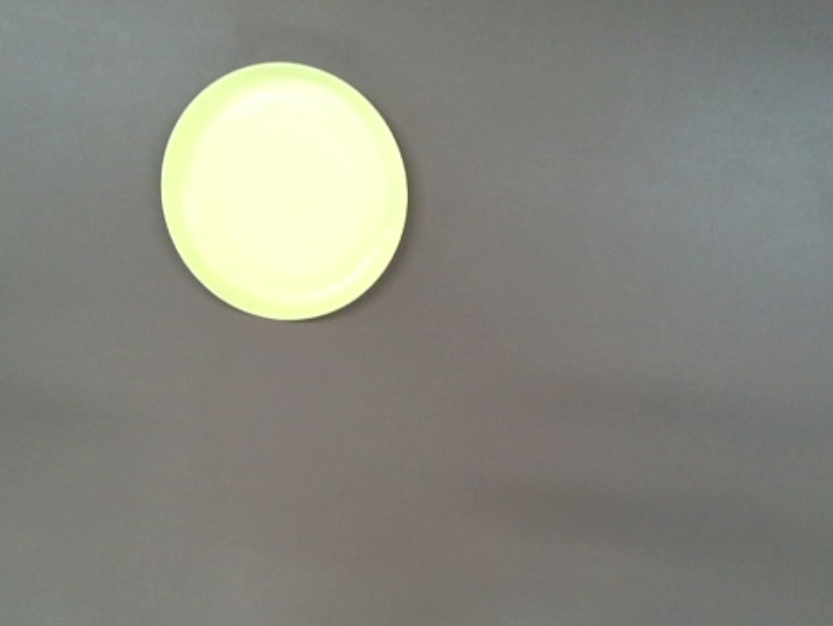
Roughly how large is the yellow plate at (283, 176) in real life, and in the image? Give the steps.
True size ≈ 18.6 cm
Edges: (284, 64), (284, 319)
Apparent size = 319 - 64 = 255 px
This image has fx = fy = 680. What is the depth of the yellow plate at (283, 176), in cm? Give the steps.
Distance from the camera = focal length · true size / apparent size = 680 · 18.6 / 255 = 49.6 cm
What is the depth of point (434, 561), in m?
0.63
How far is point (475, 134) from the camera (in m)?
0.51
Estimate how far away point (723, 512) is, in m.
0.61
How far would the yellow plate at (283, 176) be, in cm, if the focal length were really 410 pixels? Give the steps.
Distance from the camera = focal length · true size / apparent size = 410 · 18.6 / 255 = 29.9 cm
